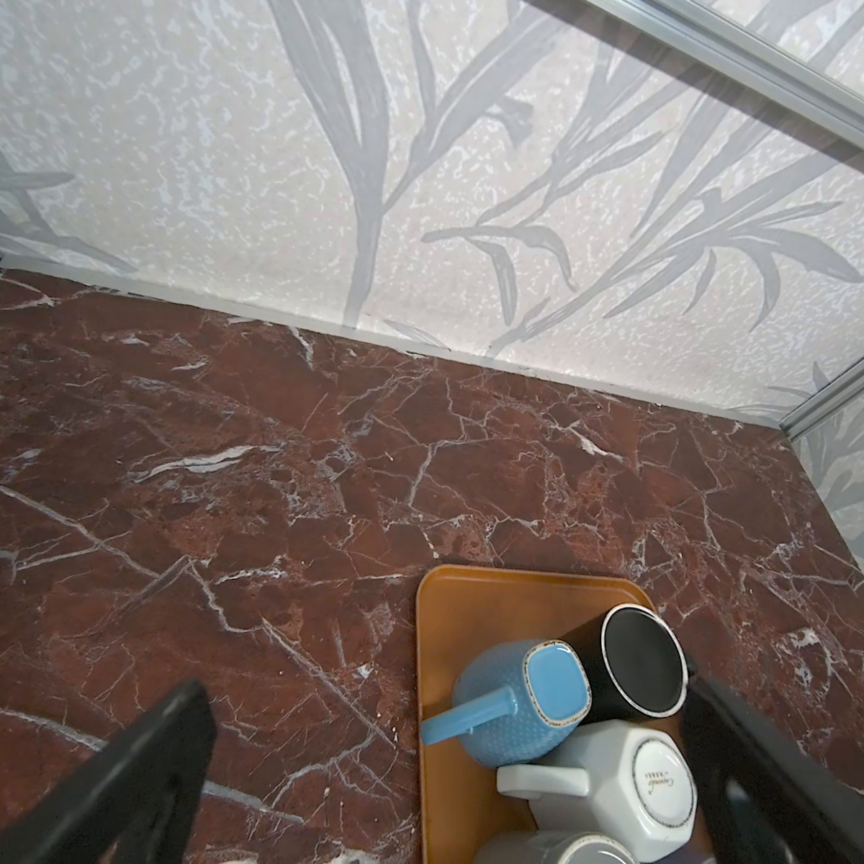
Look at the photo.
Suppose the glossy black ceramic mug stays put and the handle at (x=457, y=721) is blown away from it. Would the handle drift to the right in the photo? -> no
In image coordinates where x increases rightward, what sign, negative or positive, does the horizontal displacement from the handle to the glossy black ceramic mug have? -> positive
